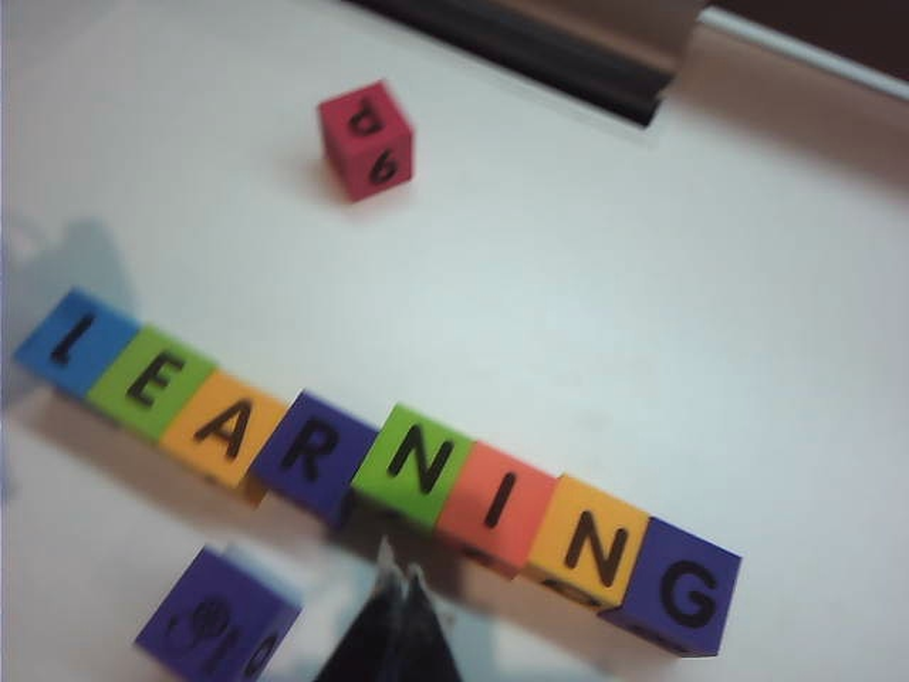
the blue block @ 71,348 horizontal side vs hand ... left
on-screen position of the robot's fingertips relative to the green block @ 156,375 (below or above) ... below
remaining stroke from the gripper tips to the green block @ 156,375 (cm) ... 23
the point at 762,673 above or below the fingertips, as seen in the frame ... below
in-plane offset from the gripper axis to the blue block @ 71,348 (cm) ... left: 22 / down: 12
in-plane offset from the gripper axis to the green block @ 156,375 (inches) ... left: 7 / down: 5
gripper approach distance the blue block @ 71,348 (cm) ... 24
